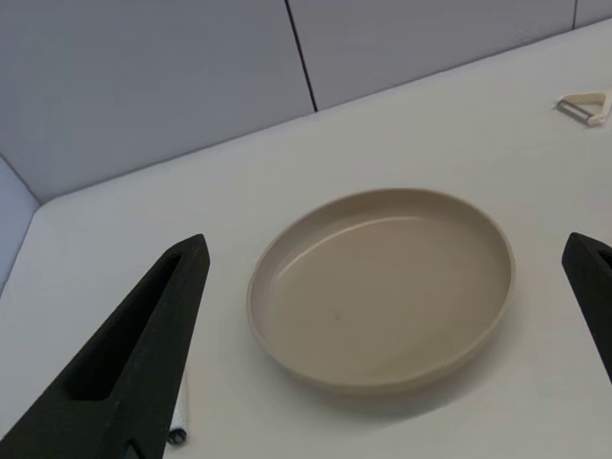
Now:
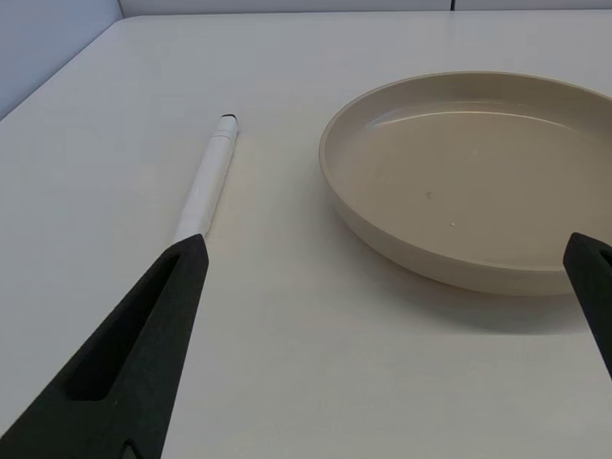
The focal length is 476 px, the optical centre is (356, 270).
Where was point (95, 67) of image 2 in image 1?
[37, 269]
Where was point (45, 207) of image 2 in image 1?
hidden
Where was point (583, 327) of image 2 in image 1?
[463, 395]
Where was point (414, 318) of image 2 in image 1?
[351, 428]
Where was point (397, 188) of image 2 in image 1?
[313, 320]
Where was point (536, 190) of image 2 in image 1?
[412, 287]
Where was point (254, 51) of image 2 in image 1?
[166, 209]
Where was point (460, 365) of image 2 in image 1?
[388, 455]
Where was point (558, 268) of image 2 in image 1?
[428, 371]
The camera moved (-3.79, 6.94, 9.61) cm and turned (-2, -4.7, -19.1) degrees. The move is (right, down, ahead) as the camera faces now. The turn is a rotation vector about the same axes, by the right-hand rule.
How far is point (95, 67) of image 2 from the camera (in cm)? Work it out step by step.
Match in image 1: (37, 269)
Lens distortion: small
Corrected for the turn = (37, 269) rotated by (2, 4.7, 19.1) degrees = (108, 160)
Disparity in y = 160 - 67 = 93 px
Pixels from centre = 160 - 270 = -110 px
Depth = (focal length * move down - pixels from centre * move ahead) / disparity = (476 * 6.94 - (-110) * 9.61) / 93 = (3303.44 - (-1057.1)) / 93 = 4360.54 / 93 = 46.9 cm
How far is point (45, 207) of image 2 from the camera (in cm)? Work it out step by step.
Match in image 1: hidden, so can't triangulate
Depth by eye ≈ 29.6 cm
